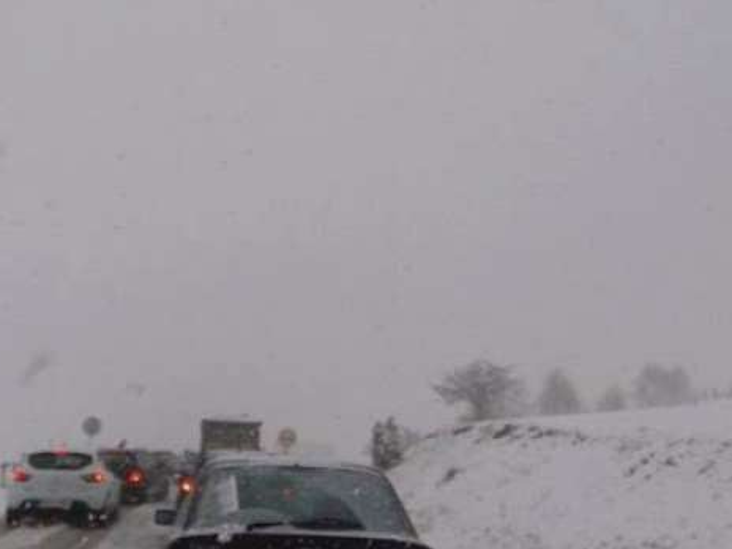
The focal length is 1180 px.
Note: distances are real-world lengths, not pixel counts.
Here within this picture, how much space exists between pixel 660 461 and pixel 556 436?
259 inches

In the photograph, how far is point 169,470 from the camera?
36.8 metres

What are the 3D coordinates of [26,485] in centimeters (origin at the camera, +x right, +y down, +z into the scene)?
(-590, 367, 2007)

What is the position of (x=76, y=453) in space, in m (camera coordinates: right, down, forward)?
(-5.16, 3.21, 20.69)

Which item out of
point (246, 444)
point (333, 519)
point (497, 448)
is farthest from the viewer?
point (246, 444)

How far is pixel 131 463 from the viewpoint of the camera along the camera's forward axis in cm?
3089

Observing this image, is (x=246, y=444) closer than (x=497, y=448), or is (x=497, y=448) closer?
(x=497, y=448)

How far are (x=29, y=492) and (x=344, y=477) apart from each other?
1409 centimetres

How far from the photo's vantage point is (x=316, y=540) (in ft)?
20.8

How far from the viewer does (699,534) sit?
11750 millimetres

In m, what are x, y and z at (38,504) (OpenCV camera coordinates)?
(-5.68, 4.00, 20.08)

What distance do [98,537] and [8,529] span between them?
2016 millimetres

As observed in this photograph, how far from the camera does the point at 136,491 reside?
30.9 metres

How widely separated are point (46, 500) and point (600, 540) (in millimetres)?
10575

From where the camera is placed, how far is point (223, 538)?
20.6ft

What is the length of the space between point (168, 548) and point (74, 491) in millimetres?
14599

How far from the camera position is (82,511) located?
20.6 metres

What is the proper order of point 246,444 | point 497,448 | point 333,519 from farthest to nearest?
point 246,444 > point 497,448 > point 333,519

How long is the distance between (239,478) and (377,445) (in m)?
35.7

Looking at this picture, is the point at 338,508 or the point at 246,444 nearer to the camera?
the point at 338,508

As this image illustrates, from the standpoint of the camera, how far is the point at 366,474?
7628 millimetres

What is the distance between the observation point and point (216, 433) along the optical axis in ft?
131
